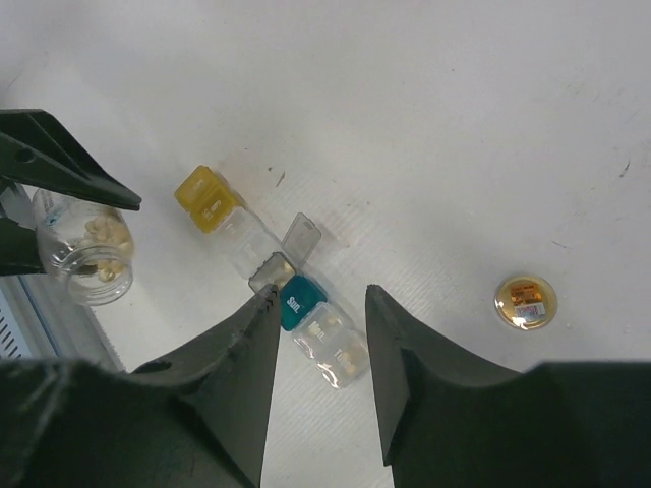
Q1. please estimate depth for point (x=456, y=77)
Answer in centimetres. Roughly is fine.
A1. Its depth is about 33 centimetres.

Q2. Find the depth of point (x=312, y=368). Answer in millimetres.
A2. I'd say 319 millimetres.

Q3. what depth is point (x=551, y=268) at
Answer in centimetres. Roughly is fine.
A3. The camera is 28 centimetres from point (x=551, y=268).

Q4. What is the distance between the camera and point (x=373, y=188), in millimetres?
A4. Depth: 331 millimetres.

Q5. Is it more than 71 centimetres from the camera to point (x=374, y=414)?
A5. nope

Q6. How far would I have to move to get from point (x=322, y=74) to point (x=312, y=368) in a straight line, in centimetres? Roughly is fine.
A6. Estimated: 26 centimetres.

